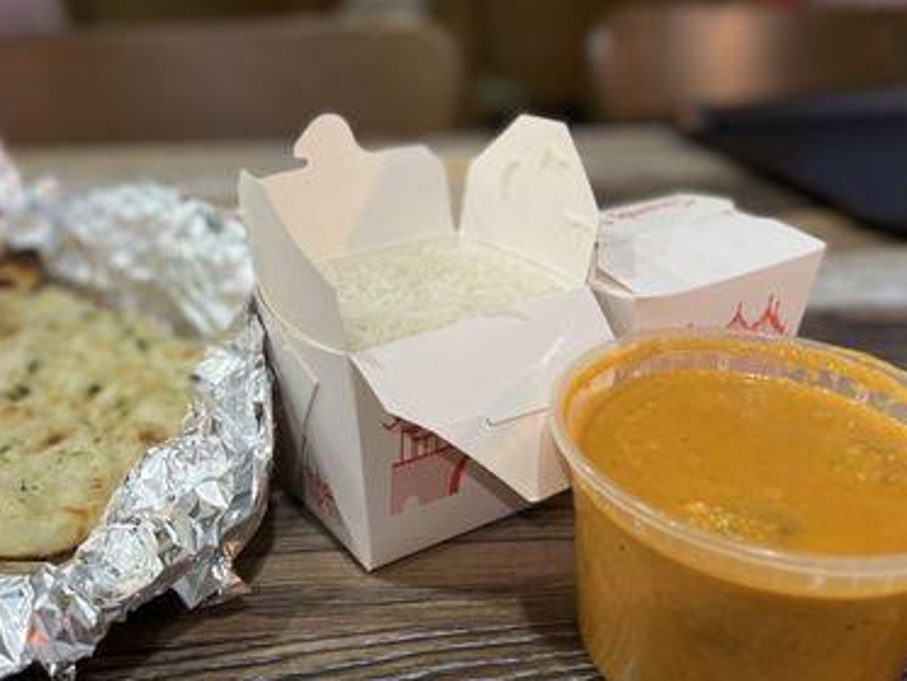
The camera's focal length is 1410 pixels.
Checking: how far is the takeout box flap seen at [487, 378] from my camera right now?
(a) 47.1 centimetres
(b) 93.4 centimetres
a
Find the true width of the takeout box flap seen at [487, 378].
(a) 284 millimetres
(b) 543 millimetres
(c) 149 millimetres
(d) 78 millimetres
d
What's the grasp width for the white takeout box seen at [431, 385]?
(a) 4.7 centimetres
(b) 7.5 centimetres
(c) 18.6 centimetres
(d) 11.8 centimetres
d
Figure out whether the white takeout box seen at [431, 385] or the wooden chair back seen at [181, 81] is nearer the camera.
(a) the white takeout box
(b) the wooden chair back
a
